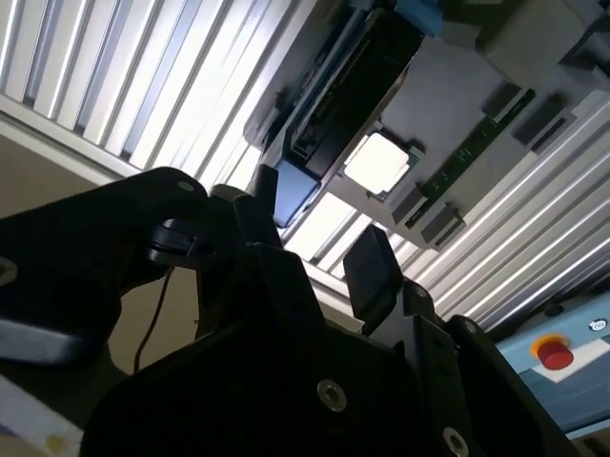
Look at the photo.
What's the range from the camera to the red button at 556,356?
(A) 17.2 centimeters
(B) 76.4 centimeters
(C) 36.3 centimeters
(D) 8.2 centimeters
C
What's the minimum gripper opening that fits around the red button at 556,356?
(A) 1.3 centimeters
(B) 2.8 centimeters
B
